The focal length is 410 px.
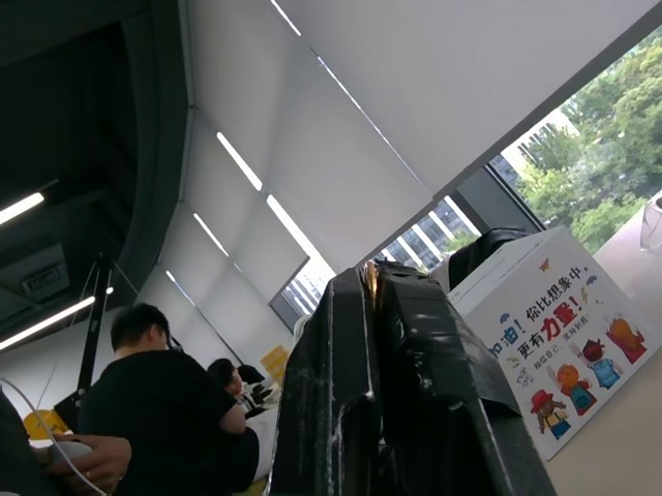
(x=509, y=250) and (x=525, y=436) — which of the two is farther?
(x=509, y=250)

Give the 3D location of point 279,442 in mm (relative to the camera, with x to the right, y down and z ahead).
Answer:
(-7, 28, 60)

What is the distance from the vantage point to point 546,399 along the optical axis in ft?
1.209

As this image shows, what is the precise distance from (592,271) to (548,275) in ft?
0.153

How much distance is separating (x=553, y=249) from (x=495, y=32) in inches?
32.14

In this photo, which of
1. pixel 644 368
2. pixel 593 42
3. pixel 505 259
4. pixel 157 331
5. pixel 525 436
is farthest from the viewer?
pixel 157 331

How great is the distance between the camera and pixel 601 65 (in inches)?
35.22

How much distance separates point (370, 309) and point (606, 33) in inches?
42.06

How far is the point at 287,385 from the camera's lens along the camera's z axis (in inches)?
2.57

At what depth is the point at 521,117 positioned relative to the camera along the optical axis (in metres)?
1.066

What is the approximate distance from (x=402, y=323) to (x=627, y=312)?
43.3cm

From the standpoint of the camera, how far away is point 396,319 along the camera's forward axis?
6.9 cm

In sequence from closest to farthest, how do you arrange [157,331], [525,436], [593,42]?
1. [525,436]
2. [593,42]
3. [157,331]

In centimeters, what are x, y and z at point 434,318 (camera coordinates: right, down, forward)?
(1.8, 1.2, 6.8)

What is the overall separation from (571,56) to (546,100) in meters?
0.115

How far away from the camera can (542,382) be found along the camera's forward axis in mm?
373

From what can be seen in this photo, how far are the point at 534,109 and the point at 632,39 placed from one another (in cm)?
23.5

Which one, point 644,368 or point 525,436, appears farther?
point 644,368

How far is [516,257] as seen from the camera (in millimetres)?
431

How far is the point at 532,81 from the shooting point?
3.283 ft

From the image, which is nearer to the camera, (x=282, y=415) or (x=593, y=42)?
(x=282, y=415)

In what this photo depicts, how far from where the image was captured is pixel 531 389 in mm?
371

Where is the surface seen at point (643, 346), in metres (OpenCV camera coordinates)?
(0.300, 0.093, 0.382)
